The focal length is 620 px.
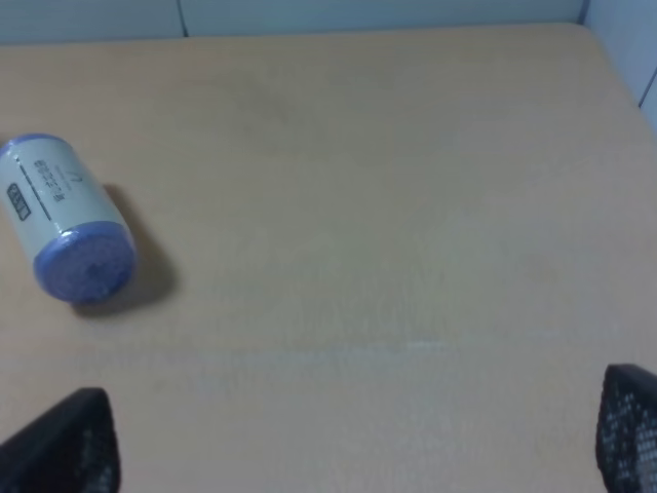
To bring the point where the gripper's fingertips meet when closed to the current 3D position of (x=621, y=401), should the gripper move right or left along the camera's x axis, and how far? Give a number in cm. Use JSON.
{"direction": "right", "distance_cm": 5.1}

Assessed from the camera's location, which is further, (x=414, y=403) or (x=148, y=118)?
(x=148, y=118)

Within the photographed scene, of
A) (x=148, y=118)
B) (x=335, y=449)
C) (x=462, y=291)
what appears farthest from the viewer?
(x=148, y=118)

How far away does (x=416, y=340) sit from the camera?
424mm

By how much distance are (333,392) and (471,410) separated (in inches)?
3.43

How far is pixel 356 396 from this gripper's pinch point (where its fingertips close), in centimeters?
28.5

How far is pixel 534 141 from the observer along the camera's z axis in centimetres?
55.5

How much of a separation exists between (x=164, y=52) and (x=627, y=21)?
0.447 metres

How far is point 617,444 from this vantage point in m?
0.119

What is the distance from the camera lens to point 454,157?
0.540 m

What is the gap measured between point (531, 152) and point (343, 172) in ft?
0.542

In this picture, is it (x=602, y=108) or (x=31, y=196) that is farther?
(x=602, y=108)

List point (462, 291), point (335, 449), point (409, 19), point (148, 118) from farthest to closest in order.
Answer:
point (409, 19)
point (148, 118)
point (462, 291)
point (335, 449)

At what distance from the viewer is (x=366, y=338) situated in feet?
1.394

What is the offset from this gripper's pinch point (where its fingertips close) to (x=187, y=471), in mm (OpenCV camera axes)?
(-86, 101, 246)

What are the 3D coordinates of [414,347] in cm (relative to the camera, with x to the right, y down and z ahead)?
(5.6, 6.7, 42.1)

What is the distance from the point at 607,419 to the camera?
12.4 cm

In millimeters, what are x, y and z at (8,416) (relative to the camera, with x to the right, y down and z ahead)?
(-197, 103, 386)

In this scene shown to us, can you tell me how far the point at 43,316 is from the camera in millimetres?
432

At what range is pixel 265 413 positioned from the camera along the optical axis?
15.35 inches

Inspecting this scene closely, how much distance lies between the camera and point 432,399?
1.303 feet

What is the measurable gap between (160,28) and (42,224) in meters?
0.322

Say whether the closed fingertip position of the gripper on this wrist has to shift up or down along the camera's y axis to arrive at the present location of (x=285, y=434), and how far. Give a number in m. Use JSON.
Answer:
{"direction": "down", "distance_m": 0.084}

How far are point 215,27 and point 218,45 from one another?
0.020 meters

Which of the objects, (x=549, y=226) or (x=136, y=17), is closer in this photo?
(x=549, y=226)

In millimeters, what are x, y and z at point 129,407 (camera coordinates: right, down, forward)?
(-125, 99, 392)

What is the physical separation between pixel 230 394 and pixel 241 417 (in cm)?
1.7
